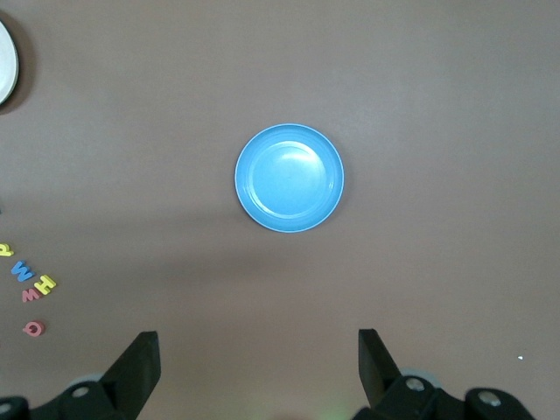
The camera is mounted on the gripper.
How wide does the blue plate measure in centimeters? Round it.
about 20 cm
